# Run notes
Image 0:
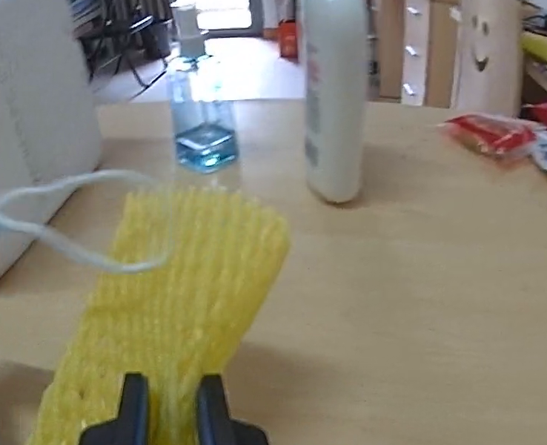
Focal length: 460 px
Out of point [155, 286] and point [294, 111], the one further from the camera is point [294, 111].
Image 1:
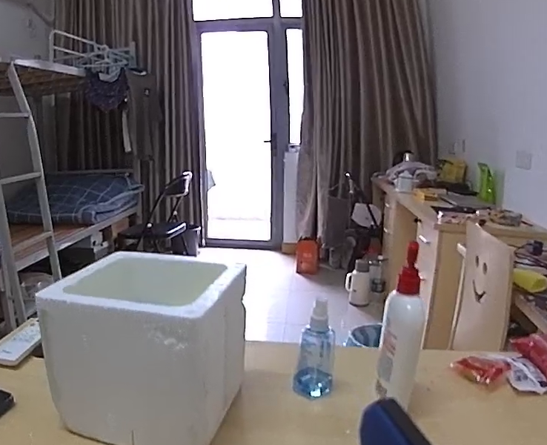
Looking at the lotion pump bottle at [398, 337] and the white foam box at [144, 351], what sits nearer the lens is the white foam box.
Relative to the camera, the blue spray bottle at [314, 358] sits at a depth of fifty-two centimetres.
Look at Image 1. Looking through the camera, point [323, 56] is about three hundred fifty-eight centimetres away.
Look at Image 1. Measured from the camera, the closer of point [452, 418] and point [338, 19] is point [452, 418].
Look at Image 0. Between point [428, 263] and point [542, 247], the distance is ten centimetres.
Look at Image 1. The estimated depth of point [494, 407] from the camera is fifty centimetres.
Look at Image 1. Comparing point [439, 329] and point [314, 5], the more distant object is point [314, 5].
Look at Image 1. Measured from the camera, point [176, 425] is thirty-eight centimetres away.
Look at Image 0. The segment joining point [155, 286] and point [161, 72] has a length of two hundred ninety-eight centimetres.
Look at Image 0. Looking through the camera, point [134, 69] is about two hundred seventy-six centimetres away.
